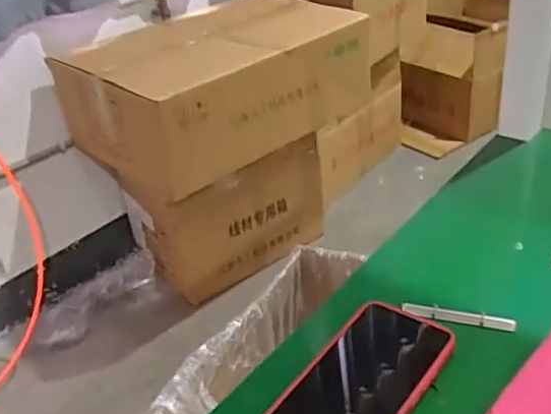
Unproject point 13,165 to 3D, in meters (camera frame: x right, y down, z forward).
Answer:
(-0.640, -0.101, 1.562)

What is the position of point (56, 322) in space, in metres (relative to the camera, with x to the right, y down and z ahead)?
(-0.596, 0.317, 1.713)

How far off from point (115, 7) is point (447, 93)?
1296 millimetres

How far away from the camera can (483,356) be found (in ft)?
1.507

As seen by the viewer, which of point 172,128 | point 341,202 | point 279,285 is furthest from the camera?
point 341,202

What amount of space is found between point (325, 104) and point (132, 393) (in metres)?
0.900

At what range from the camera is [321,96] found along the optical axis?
1645mm

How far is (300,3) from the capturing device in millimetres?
1810

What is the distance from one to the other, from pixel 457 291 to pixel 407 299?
4.7 cm

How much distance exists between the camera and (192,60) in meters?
1.477

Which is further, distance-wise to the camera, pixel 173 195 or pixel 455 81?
pixel 455 81

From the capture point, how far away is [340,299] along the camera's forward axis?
509 millimetres

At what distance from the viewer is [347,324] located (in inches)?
18.81

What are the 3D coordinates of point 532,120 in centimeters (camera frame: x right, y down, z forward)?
(30.3, -10.2, 72.4)

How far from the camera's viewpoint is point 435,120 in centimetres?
255.9

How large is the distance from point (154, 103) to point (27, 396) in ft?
2.650

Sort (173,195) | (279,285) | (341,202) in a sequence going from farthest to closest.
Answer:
1. (341,202)
2. (173,195)
3. (279,285)

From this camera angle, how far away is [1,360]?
164.6 centimetres

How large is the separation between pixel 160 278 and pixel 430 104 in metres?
1.328

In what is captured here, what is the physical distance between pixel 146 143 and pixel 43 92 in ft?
1.299

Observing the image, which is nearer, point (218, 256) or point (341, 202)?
point (218, 256)

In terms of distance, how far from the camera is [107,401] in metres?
1.497

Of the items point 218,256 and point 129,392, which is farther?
point 218,256
